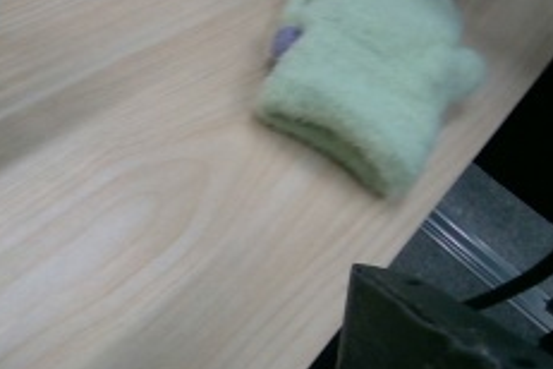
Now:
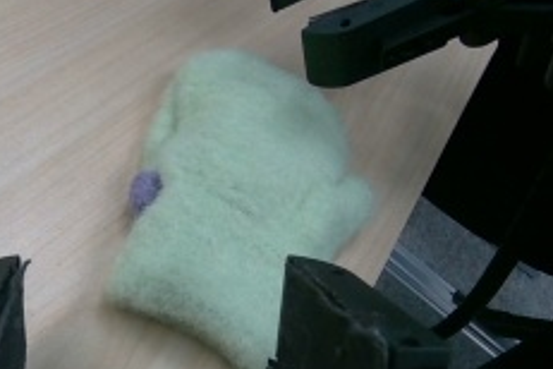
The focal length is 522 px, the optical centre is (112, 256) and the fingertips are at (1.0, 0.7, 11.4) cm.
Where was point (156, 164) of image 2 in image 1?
[295, 21]
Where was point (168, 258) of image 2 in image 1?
[311, 75]
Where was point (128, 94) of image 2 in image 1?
out of view
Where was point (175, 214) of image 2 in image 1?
[316, 47]
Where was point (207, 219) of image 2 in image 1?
[342, 52]
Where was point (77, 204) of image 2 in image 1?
[227, 55]
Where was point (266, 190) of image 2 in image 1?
[392, 36]
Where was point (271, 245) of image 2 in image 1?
[396, 78]
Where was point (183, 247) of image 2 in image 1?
[323, 70]
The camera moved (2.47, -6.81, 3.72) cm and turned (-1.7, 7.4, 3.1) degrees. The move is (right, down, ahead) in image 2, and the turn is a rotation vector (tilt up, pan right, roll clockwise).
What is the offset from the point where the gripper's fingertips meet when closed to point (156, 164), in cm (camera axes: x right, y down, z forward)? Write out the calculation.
In image 1: (295, 21)
Lens distortion: small
Without the rotation = (295, 21) rotated by (1.7, -7.4, -3.1) degrees = (211, 3)
Disparity in y = 3 − 164 = -161 px
Pixels from centre = 3 − 256 = -253 px
Depth = (focal length × move down − pixels from centre × move ahead) / disparity = (522 × (-6.81) − (-253) × 3.72) / (-161) = (-3554.82 − (-941.16)) / (-161) = -2613.66 / (-161) = 16.2 cm
Right of the camera = (x − centre x) × depth / focal length = (156 − 112) × 16.2 / 522 = 1.4 cm
Down from the camera = (y − centre y) × depth / focal length = (164 − 256) × 16.2 / 522 = -2.9 cm
Offset = (right, down, depth) − fingertips = (1.4, -2.9, 16.2) − (1.0, 0.7, 11.4) = (0.4, -3.6, 4.8) cm
Between the fingers? no
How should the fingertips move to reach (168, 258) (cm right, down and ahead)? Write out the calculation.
In image 1: (311, 75)
Lens distortion: small
Without the rotation = (311, 75) rotated by (1.7, -7.4, -3.1) degrees = (229, 56)
Disparity in y = 56 − 258 = -202 px
Pixels from centre = 56 − 256 = -200 px
Depth = (focal length × move down − pixels from centre × move ahead) / disparity = (522 × (-6.81) − (-200) × 3.72) / (-202) = (-3554.82 − (-744)) / (-202) = -2810.82 / (-202) = 13.9 cm
Right of the camera = (x − centre x) × depth / focal length = (168 − 112) × 13.9 / 522 = 1.5 cm
Down from the camera = (y − centre y) × depth / focal length = (258 − 256) × 13.9 / 522 = 0.1 cm
Offset = (right, down, depth) − fingertips = (1.5, 0.1, 13.9) − (1.0, 0.7, 11.4) = (0.5, -0.6, 2.5) cm
Between the fingers? no
